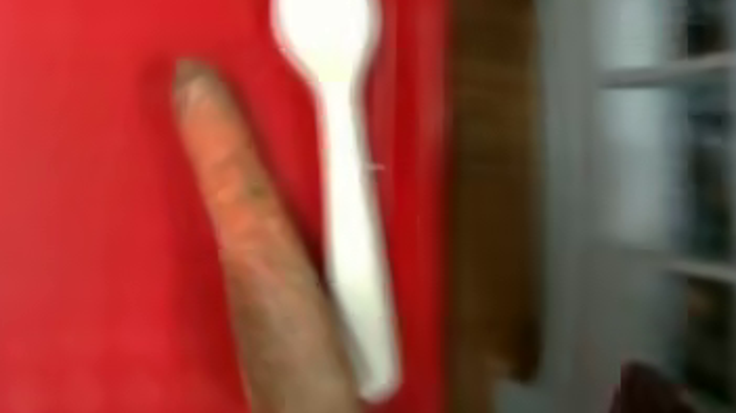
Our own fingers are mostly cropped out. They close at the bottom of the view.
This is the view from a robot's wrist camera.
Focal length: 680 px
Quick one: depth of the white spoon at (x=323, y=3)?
Approximately 23.1 cm

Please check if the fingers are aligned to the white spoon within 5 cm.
Yes

